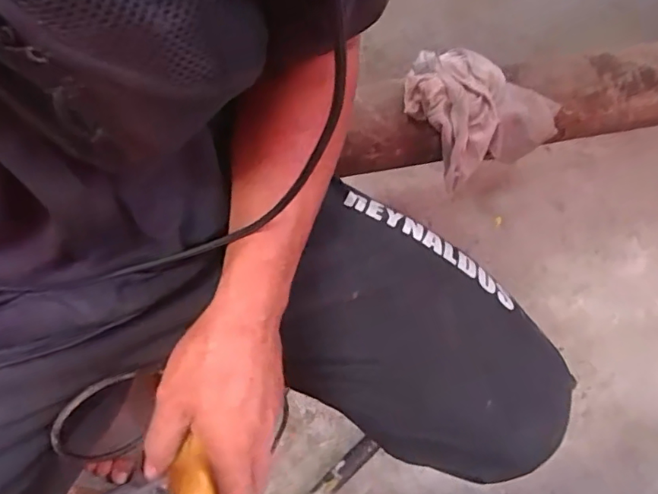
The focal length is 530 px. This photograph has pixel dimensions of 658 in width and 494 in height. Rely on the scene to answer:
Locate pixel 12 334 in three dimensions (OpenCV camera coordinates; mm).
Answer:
(-229, 63, 383)

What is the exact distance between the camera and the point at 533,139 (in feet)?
2.183

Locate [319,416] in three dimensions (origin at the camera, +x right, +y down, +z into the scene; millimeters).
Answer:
(-13, 237, 743)

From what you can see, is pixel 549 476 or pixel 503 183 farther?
pixel 503 183

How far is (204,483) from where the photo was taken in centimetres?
34.7

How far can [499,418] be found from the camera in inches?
17.13

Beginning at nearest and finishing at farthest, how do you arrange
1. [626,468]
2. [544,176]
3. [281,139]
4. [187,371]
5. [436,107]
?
[187,371] < [281,139] < [436,107] < [626,468] < [544,176]

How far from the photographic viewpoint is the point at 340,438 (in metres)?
0.731

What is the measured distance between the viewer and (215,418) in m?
0.327

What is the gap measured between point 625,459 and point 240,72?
2.448 feet

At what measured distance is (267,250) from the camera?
363 mm

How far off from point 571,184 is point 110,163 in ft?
2.660

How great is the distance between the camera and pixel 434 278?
0.449 m

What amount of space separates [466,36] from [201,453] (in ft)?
2.929

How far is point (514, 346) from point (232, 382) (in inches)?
9.70

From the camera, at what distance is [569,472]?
723 mm

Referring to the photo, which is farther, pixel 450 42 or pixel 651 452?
pixel 450 42

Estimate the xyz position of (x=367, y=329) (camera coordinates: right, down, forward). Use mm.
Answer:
(32, 69, 441)

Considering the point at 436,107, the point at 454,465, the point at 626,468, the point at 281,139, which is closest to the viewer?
the point at 281,139

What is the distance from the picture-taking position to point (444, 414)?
0.446 m

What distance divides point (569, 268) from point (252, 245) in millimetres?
653

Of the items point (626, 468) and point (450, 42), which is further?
point (450, 42)

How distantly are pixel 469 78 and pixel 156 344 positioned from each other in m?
0.456
